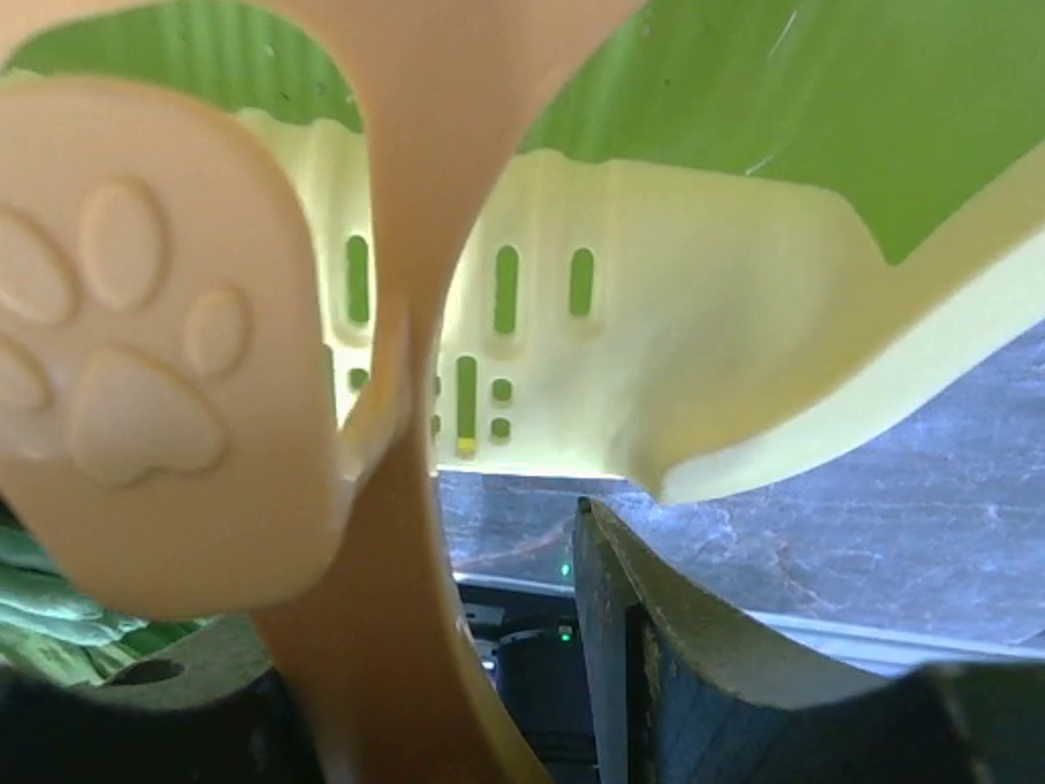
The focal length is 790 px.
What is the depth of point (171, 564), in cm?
6.3
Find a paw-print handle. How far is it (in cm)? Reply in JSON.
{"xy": [90, 254], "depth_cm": 5.1}
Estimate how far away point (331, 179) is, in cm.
12.1
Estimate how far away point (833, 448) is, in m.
0.128
